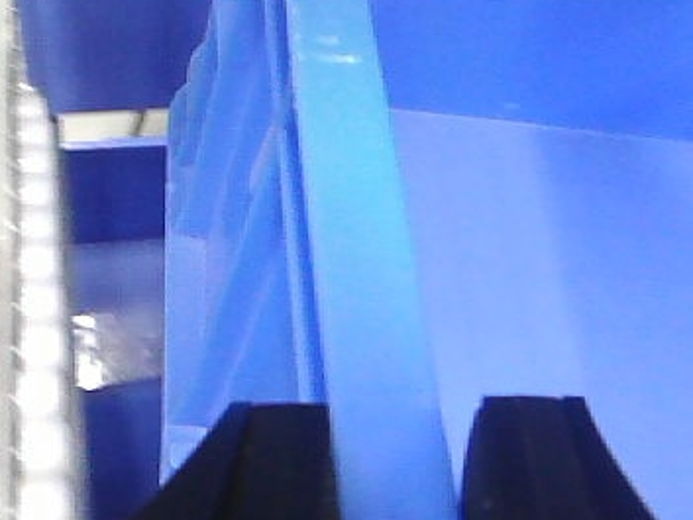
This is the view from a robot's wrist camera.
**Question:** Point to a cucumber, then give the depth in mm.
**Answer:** I don't see any cucumber in this image.

